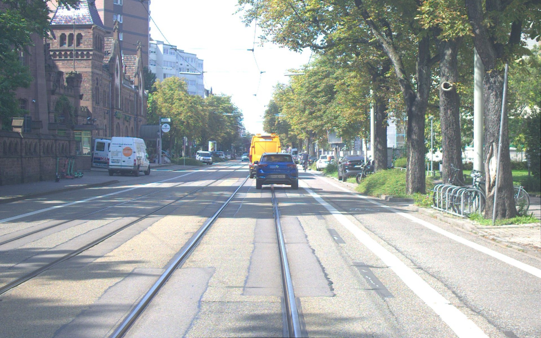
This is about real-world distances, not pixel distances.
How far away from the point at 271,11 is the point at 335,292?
27.6 m

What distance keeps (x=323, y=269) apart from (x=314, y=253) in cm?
207

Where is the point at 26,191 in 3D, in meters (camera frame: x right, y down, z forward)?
(-8.72, 0.93, 34.80)

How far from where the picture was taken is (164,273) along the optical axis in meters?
11.9

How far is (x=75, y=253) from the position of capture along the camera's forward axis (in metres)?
14.3

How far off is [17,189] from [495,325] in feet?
96.2

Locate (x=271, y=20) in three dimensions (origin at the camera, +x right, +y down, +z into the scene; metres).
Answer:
(0.11, -5.58, 37.37)

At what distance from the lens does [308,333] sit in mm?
8089

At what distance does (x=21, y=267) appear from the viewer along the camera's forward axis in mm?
12477

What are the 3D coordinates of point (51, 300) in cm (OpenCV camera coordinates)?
(-214, 133, 953)

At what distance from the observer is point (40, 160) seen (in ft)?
145

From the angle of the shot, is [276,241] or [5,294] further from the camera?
[276,241]

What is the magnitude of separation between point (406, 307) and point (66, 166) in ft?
136

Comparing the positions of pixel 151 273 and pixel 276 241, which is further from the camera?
pixel 276 241

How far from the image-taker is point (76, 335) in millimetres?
7855

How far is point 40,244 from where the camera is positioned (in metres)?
15.4

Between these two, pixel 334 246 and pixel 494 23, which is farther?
pixel 494 23

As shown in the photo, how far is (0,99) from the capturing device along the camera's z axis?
43.3m

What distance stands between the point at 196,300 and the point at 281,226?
32.3ft

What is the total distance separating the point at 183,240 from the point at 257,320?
771cm

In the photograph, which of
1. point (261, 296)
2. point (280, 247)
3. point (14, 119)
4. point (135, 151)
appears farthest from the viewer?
point (135, 151)

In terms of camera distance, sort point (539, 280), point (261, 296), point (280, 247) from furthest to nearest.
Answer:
point (280, 247), point (539, 280), point (261, 296)

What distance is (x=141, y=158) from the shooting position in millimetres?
63659
